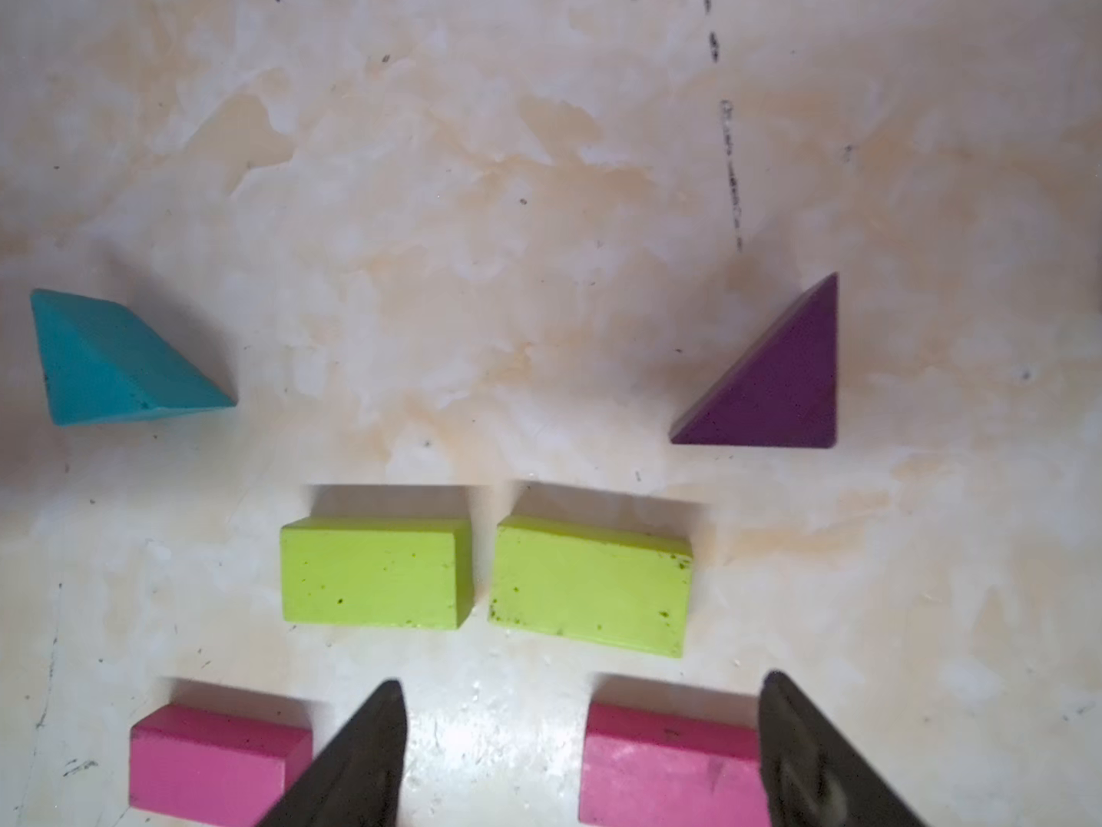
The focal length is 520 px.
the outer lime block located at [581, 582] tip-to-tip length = 5.9 centimeters.
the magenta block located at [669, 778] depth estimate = 15.4 centimeters.
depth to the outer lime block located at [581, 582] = 15.5 centimeters.
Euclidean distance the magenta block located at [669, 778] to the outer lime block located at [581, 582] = 6.0 centimeters.
